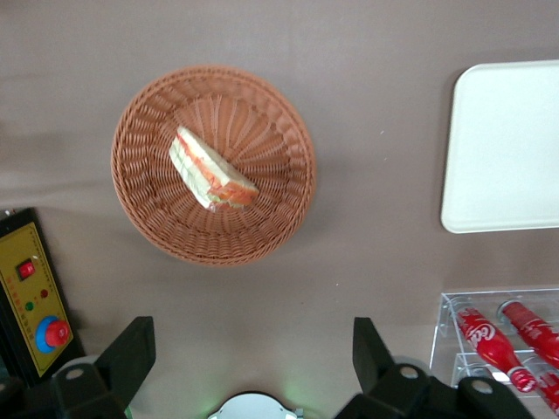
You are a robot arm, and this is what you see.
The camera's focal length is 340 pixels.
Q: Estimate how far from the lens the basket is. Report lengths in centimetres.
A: 51.0cm
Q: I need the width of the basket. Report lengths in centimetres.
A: 29.0cm
